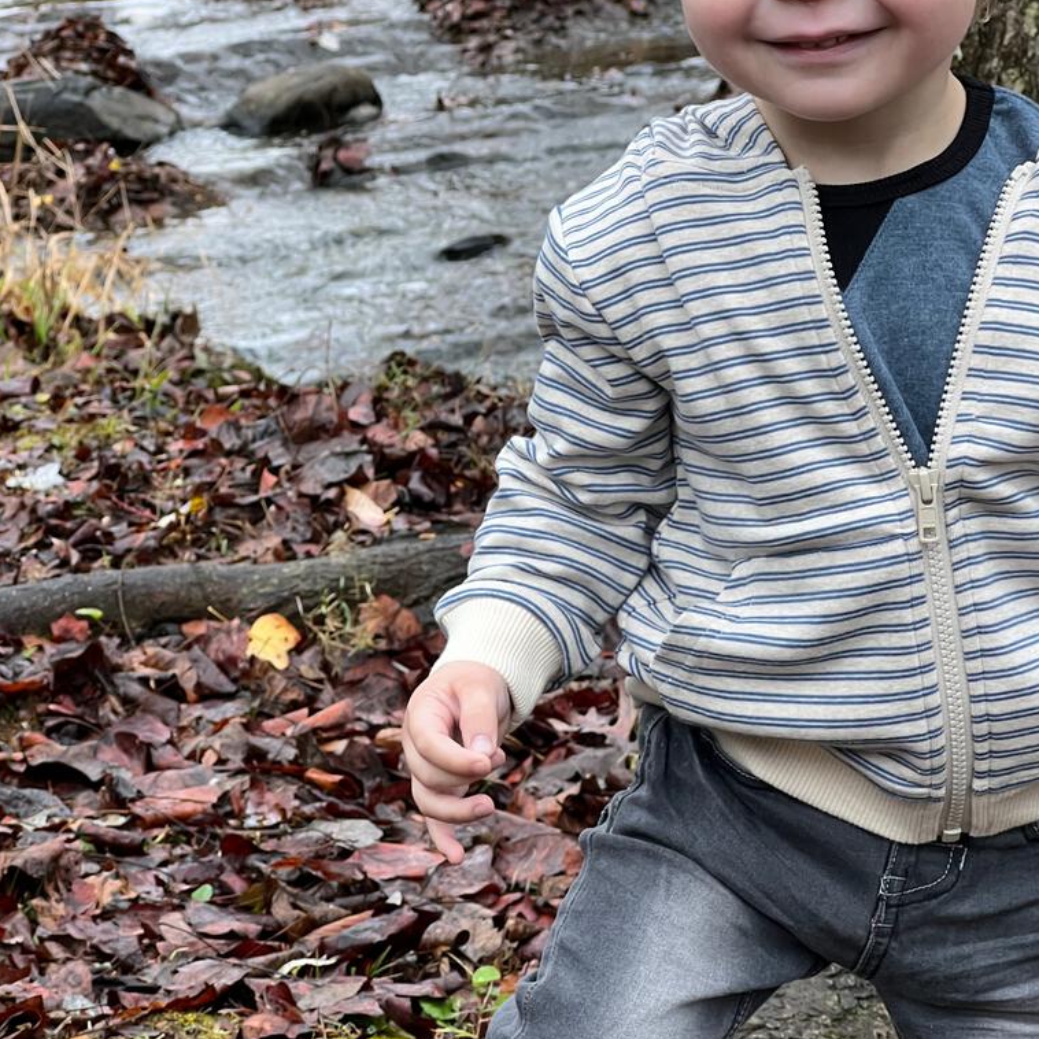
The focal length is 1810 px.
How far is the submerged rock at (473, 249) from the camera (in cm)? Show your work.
Endpoints: (437, 258), (508, 236)
Physical span ≈ 29.8 cm
Apparent span = √((508 - 437)² + (258 - 236)²) = 74 px
Distance = focal length · physical span / apparent span = 1810 · 29.8 / 74 = 728.9 cm
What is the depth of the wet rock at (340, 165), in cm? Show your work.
Endpoints: (307, 166), (370, 166)
Physical span ≈ 29.4 cm
Apparent span = 370 - 307 = 63 px
Distance = focal length · physical span / apparent span = 1810 · 29.4 / 63 = 844.7 cm
